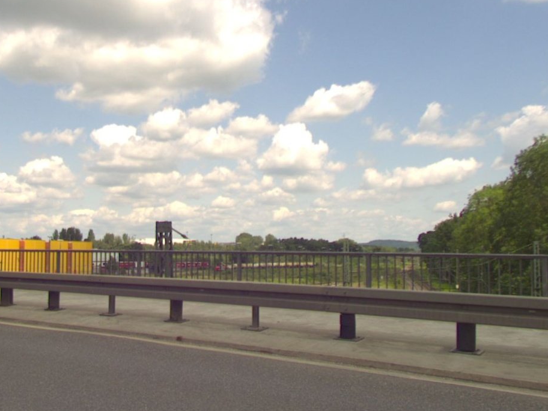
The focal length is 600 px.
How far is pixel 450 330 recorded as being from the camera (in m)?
8.47

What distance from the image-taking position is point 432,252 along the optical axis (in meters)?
10.0

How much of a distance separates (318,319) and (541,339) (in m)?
2.89

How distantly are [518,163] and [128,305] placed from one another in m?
81.1

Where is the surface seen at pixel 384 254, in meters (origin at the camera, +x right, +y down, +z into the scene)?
(1.72, 0.78, 10.20)

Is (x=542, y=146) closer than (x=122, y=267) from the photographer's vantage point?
No

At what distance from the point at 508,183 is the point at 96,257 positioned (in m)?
82.0

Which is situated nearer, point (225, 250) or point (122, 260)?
point (225, 250)

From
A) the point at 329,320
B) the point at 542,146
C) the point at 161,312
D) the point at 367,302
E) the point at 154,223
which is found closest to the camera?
the point at 367,302

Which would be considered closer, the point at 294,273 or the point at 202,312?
the point at 202,312

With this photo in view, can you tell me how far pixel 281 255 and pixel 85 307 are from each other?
12.2 feet

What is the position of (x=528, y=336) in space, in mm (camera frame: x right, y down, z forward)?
(3057, 1581, 8129)

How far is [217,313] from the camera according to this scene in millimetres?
10019

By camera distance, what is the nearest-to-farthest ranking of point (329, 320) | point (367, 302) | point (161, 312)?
point (367, 302)
point (329, 320)
point (161, 312)

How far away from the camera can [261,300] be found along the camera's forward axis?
7.84 m

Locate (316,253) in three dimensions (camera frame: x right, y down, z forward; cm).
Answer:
(68, 81, 1074)

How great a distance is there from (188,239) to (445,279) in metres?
8.30

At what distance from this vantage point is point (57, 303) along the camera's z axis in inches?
445

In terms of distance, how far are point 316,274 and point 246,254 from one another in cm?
139

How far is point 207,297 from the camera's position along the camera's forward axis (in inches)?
324

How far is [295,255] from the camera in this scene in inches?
432

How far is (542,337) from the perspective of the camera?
800 centimetres

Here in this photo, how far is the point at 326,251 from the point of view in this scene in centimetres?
1065
